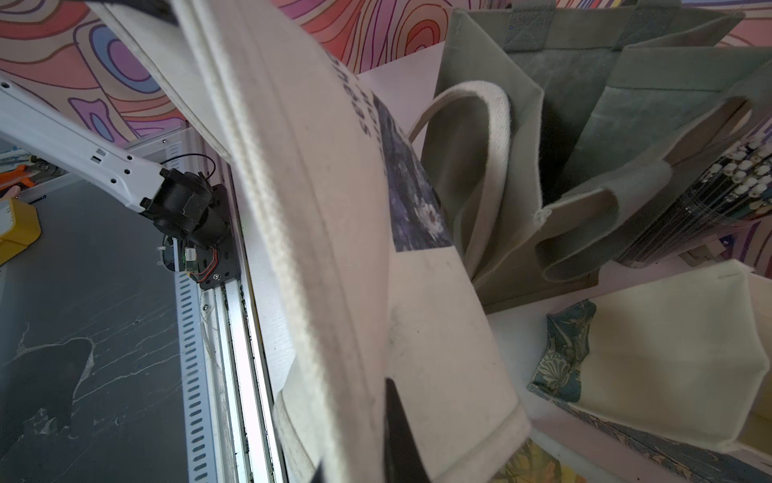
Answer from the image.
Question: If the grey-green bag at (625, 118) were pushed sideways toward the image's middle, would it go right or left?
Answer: Left.

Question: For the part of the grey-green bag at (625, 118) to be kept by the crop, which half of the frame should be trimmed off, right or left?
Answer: Left.

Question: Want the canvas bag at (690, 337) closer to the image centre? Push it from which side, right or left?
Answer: Right.

